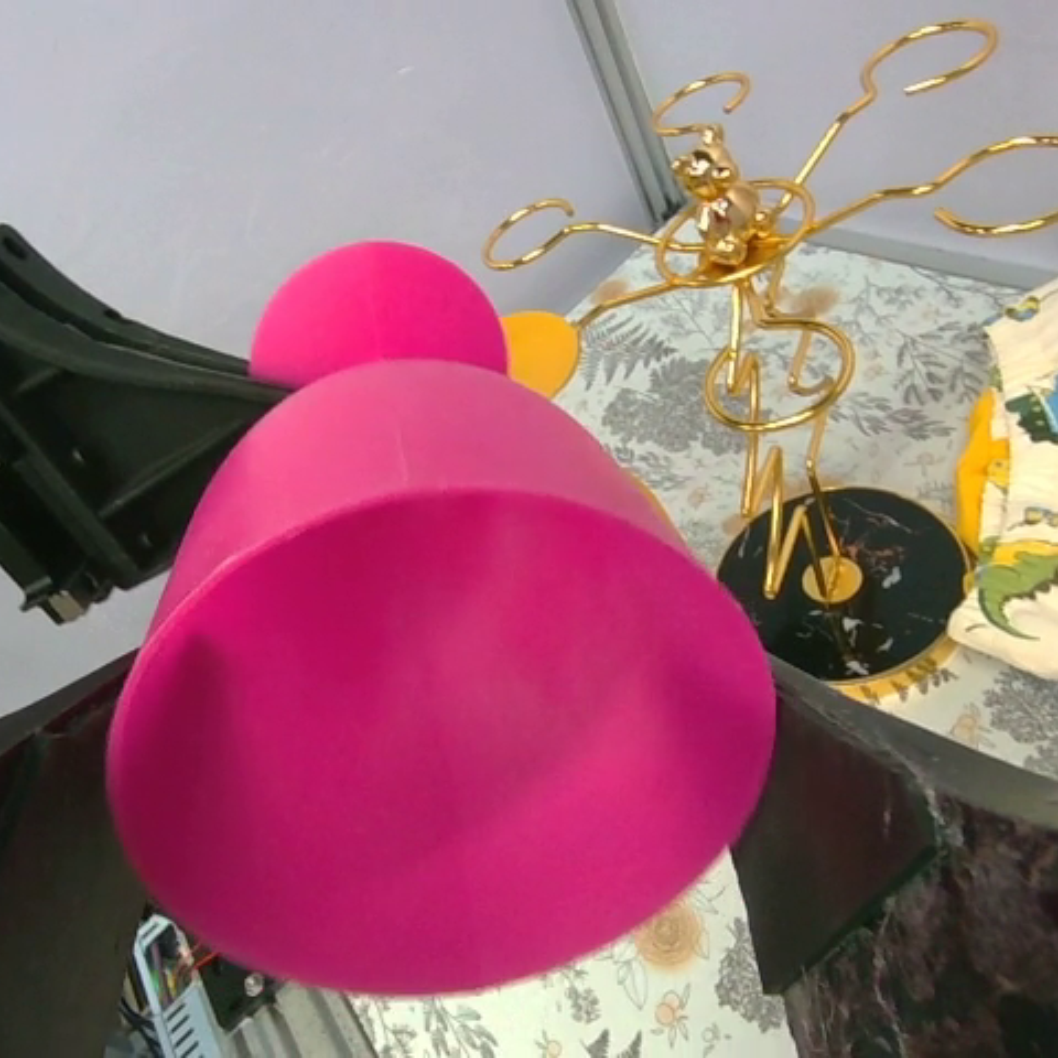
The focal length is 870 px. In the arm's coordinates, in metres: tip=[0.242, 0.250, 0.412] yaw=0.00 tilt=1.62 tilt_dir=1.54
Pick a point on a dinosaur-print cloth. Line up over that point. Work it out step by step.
Dinosaur-print cloth: at (1054, 605)
Where the gripper would land: (444, 646)
Error right in the image ≈ 0.173 m
Error up in the image ≈ 0.189 m
Image right, in the arm's axes = (cos(yaw), sin(yaw)) = (cos(0.00), sin(0.00)) = (1.000, 0.000)
Image up, in the arm's axes = (-sin(yaw), cos(yaw)) = (0.000, 1.000)
Move = error right × image right + error up × image up = 0.173 × (1.000, 0.000) + 0.189 × (0.000, 1.000) = (0.173, 0.189) m
Target = tip + move = (0.242, 0.250) + (0.173, 0.189) = (0.415, 0.439) m
Length of the move = √(0.173² + 0.189²) = 0.256 m
Lined up already (within 0.02 m)? 0.256 ≥ 0.02, so no
